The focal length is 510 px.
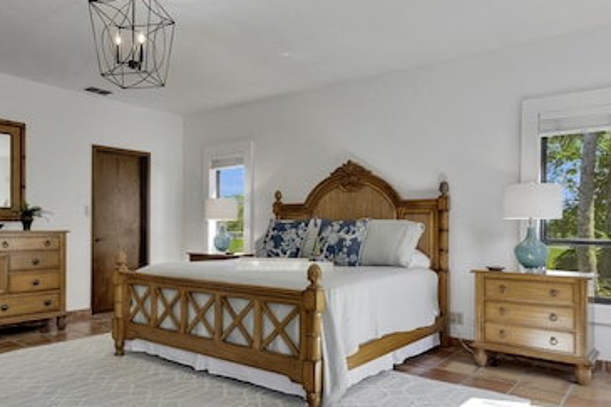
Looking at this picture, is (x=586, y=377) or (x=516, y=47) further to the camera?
(x=516, y=47)

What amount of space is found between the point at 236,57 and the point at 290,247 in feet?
5.95

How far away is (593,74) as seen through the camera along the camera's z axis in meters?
4.11

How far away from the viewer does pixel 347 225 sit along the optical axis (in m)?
4.62

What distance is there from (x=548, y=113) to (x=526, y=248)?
3.70 ft

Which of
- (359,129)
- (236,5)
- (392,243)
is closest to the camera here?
(236,5)

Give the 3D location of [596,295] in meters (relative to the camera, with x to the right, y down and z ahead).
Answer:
(2.21, 0.71, 4.06)

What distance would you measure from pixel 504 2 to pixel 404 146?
164 centimetres

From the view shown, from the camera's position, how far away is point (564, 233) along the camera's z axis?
4.24 m

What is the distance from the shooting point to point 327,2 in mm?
3536

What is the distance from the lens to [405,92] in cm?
499

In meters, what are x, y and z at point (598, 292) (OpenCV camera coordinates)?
(2.22, 0.69, 4.06)

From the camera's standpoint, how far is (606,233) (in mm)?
4064

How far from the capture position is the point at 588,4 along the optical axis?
367cm

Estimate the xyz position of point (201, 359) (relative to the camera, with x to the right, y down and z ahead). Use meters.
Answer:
(-0.75, 1.11, 3.49)

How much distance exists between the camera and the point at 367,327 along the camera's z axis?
335 centimetres

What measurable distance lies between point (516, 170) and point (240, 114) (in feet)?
10.9

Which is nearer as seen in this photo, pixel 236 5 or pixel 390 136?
pixel 236 5

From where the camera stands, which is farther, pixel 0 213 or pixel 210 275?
pixel 0 213

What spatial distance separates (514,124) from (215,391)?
320 centimetres

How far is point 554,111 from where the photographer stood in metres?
4.21

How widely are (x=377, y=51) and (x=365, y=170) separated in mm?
1163

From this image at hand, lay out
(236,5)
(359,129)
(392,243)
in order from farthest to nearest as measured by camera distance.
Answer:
1. (359,129)
2. (392,243)
3. (236,5)
